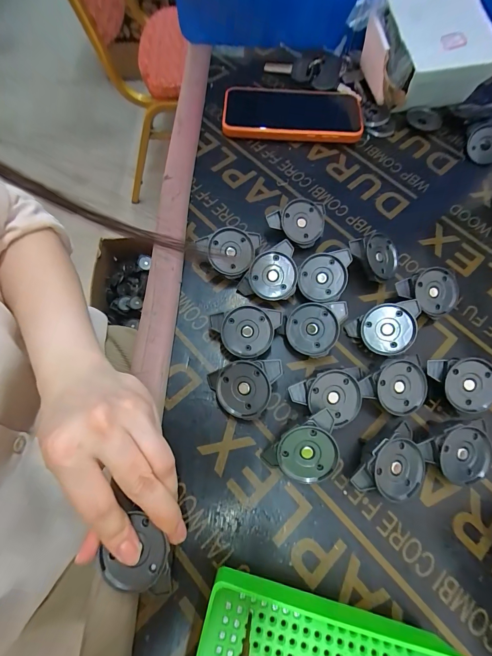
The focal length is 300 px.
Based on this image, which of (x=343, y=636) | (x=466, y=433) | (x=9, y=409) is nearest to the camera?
(x=343, y=636)

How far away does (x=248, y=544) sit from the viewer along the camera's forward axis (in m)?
0.209

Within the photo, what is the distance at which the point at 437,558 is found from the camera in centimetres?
21.1

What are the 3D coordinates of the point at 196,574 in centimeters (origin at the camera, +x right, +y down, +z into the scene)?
(-3.3, 16.4, 20.1)

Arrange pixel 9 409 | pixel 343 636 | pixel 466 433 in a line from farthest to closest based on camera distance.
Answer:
1. pixel 9 409
2. pixel 466 433
3. pixel 343 636

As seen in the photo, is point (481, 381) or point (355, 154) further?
point (355, 154)

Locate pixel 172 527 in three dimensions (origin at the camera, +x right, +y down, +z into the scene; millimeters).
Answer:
(-46, 123, 186)

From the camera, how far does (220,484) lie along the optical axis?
0.222 meters

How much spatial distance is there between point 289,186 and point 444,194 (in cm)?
17.4

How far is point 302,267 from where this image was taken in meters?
0.273

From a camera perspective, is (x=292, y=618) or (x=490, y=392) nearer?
(x=292, y=618)

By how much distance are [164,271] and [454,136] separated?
15.35 inches

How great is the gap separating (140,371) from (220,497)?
112 millimetres

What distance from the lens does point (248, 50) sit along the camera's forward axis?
1.417ft

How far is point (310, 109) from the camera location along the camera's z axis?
39.6 centimetres

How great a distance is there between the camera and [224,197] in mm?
325

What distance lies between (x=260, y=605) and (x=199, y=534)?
5.5 centimetres

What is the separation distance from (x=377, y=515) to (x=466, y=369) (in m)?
0.130

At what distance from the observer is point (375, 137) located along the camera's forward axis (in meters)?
0.373

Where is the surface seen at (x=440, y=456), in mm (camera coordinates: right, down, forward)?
(139, 92, 217)

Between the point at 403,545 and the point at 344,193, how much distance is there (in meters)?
0.325

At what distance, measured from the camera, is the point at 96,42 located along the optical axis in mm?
808

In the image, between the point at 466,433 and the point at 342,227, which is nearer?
the point at 466,433
